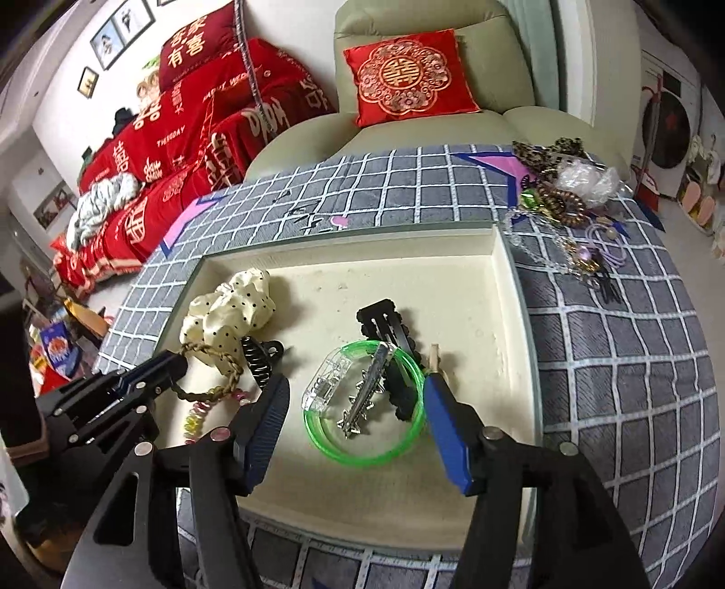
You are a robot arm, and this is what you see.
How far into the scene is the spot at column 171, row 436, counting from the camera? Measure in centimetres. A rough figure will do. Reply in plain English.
About 19 cm.
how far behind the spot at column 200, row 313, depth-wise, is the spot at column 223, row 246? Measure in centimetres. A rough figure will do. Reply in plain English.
I'd say 13 cm.
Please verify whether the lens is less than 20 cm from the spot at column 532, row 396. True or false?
True.
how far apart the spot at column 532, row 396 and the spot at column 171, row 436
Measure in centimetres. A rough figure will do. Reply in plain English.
roughly 27 cm
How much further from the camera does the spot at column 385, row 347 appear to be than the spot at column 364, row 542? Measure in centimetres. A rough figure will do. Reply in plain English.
6 cm behind.
